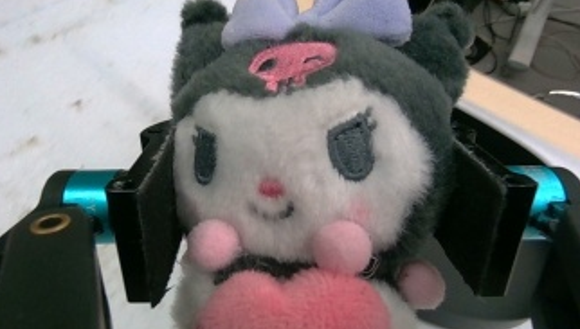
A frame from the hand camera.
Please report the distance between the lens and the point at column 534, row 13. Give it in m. 1.609 metres
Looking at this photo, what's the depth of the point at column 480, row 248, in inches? 3.4 inches
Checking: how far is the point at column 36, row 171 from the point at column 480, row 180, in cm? 30.8 centimetres
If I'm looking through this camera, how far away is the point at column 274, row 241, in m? 0.083 metres
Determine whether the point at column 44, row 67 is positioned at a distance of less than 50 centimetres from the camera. yes
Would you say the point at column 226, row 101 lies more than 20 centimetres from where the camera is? no
